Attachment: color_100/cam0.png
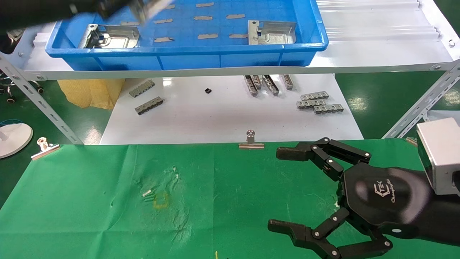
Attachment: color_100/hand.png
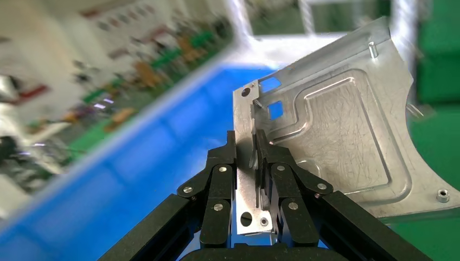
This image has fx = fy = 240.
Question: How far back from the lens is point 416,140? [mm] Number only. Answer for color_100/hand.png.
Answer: 645

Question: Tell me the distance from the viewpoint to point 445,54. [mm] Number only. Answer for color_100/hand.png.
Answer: 1042

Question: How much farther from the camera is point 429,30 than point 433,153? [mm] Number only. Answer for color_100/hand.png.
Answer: 553

